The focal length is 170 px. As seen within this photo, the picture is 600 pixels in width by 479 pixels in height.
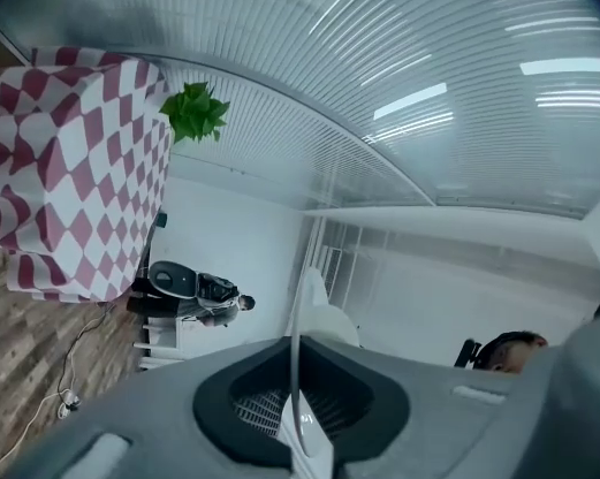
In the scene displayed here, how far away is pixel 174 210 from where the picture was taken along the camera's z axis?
2.37 metres

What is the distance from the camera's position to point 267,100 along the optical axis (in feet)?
1.94

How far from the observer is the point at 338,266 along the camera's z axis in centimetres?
288.3

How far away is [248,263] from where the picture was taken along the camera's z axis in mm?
3055

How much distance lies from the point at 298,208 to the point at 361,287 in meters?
1.77

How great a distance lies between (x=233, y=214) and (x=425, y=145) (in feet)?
9.00

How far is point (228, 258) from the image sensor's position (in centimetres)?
288.3

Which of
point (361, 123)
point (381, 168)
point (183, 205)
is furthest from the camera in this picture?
point (183, 205)

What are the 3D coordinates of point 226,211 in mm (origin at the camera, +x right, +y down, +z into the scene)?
(-1213, -479, 2736)

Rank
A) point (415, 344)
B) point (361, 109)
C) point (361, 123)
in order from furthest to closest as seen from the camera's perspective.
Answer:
point (415, 344) > point (361, 123) > point (361, 109)

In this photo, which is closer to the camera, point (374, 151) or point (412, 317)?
point (374, 151)

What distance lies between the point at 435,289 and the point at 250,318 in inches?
126.88

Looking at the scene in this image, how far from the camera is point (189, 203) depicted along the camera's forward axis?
8.057 ft

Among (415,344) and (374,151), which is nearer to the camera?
(374,151)

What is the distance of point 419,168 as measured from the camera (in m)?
0.80

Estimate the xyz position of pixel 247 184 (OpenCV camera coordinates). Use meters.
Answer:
(-0.655, -0.688, 2.078)

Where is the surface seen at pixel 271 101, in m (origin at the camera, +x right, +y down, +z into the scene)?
(-0.112, -0.551, 0.595)

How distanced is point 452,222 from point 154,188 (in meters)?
2.20

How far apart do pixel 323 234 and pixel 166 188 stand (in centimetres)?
269.4

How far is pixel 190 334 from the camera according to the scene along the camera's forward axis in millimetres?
2589

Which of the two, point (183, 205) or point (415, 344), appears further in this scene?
point (183, 205)

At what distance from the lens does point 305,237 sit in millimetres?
3556

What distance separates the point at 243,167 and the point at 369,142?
109.7 cm
